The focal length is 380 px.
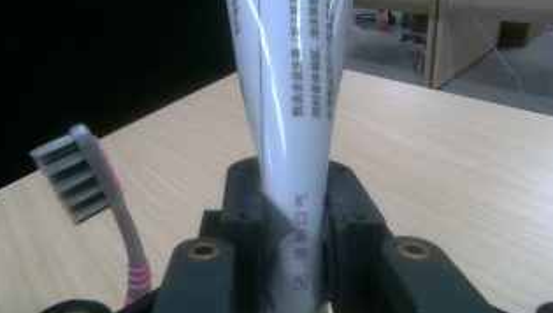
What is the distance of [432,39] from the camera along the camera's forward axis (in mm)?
1634

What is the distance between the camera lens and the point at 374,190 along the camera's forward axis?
34.4 centimetres

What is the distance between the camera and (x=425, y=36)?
215.7 centimetres

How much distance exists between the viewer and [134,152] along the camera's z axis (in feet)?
1.507

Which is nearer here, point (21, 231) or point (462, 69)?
point (21, 231)

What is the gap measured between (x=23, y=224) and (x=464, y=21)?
1778 millimetres

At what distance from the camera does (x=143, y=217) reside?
35.9cm

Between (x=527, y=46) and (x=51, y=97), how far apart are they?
7.202 feet

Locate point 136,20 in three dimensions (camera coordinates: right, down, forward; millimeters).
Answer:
(-213, -206, 566)

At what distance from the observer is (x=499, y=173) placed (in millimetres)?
341

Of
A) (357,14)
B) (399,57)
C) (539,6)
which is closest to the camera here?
(539,6)

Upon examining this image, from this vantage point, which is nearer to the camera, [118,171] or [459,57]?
[118,171]

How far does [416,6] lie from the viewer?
1.660 meters

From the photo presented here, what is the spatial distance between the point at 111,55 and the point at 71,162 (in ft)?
1.673

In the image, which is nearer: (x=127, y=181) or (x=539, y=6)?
(x=127, y=181)

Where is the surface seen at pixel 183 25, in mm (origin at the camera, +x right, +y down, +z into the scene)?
(-153, -214, 618)

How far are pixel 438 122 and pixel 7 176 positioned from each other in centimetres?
56.4

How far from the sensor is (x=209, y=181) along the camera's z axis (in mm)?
388

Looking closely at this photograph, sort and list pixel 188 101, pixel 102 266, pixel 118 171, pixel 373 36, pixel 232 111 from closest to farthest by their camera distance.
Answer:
1. pixel 102 266
2. pixel 118 171
3. pixel 232 111
4. pixel 188 101
5. pixel 373 36

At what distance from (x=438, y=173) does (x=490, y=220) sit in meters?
0.065

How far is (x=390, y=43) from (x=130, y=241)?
238.7 cm

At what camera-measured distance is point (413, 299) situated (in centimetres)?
5.8

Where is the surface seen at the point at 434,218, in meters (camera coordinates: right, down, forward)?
(0.124, 0.049, 0.309)
